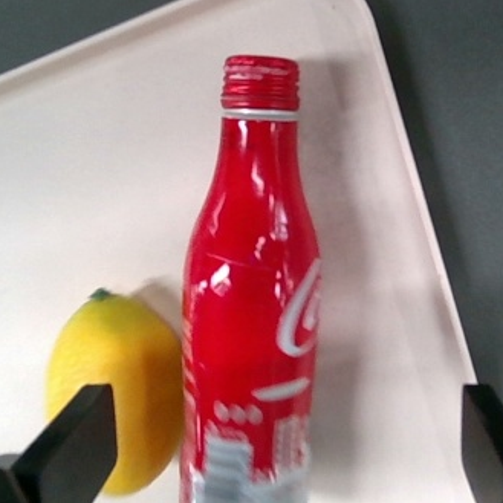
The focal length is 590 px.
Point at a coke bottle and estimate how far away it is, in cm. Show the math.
Pixel: (251, 329)
Opposite edges: (182, 303), (318, 312)
Size in pixels = sqrt((318 - 182)**2 + (312 - 303)**2) = 136 px
Actual size ~ 4.6 cm
Distance from the camera = focal length * actual size / size in pixels = 590 * 4.6 / 136 = 20.0 cm
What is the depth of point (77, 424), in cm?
11.9
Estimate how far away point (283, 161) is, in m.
0.196
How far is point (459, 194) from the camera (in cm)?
21.4
